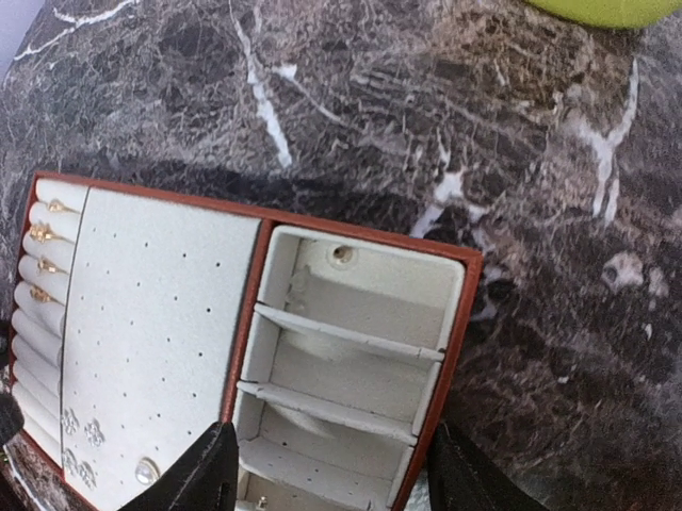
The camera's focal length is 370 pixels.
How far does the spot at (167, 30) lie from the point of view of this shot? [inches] It's roughly 6.2in from the lens.
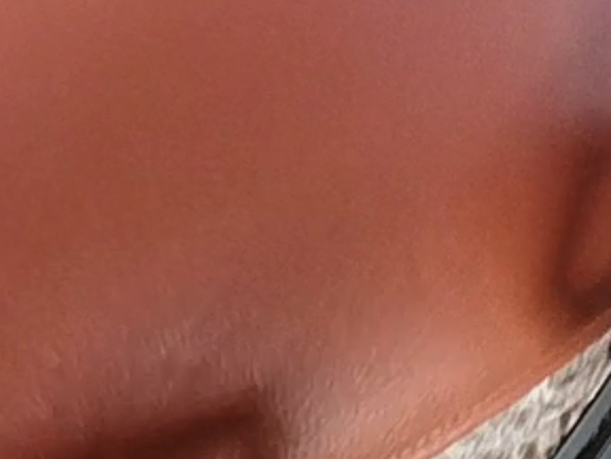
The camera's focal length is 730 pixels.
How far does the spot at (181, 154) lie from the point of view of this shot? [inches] It's roughly 5.5in from the lens.
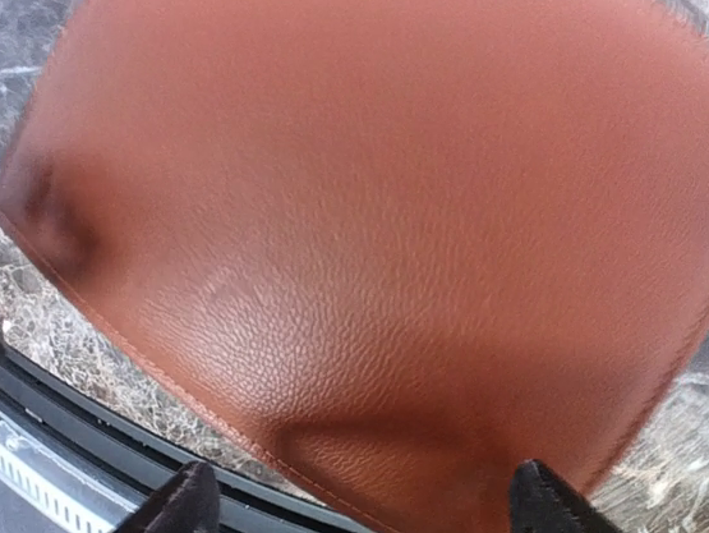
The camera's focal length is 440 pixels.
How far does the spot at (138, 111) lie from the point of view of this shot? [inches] It's roughly 4.3in from the lens.
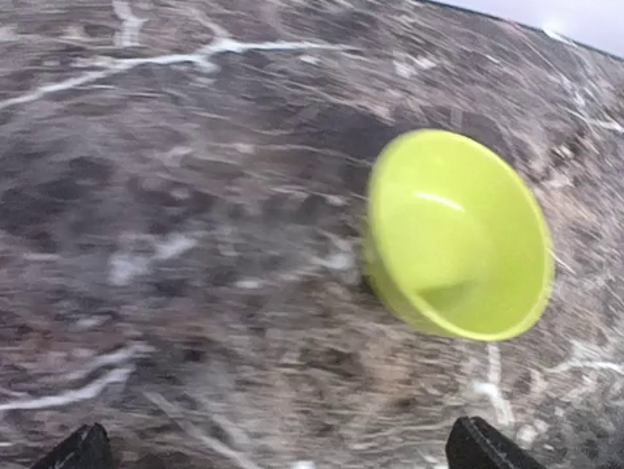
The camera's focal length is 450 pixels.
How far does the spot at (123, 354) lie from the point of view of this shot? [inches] It's roughly 7.3in from the lens.
